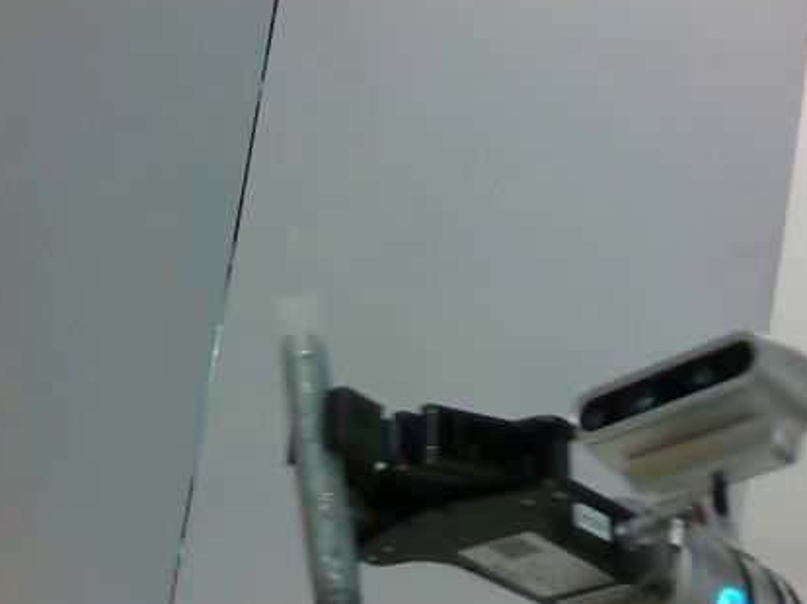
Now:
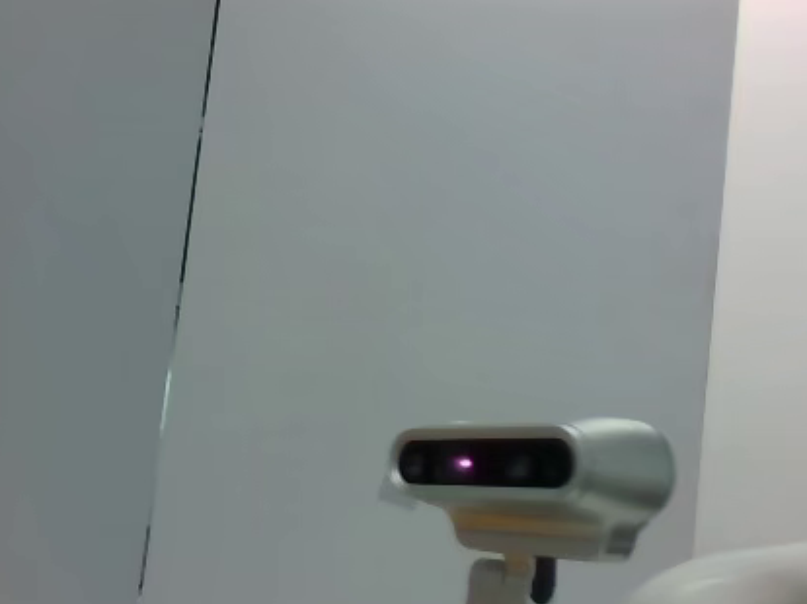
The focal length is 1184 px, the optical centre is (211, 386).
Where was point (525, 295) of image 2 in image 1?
[583, 267]
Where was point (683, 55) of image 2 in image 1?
[758, 29]
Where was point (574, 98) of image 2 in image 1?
[644, 68]
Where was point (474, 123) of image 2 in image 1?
[541, 90]
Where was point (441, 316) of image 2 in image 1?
[497, 285]
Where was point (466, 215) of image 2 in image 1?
[528, 183]
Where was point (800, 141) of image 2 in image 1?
out of view
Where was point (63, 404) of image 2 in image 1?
[116, 357]
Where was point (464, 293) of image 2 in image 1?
[522, 262]
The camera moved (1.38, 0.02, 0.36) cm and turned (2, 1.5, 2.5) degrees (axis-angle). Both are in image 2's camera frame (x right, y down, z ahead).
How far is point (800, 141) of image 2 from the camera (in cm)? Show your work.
In image 1: out of view, so can't triangulate
Depth ≈ 166.1 cm
